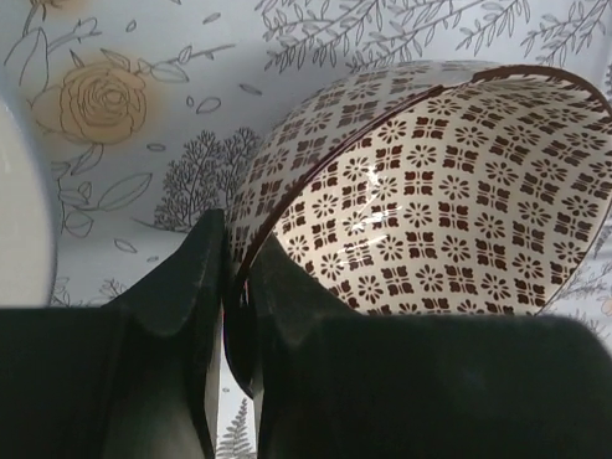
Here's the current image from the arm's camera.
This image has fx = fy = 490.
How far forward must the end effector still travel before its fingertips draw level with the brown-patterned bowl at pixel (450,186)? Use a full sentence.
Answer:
Along where the gripper points, the separation between its tips and the brown-patterned bowl is 20 mm.
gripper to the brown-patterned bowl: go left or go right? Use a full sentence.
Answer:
Relative to my fingers, the brown-patterned bowl is on my right.
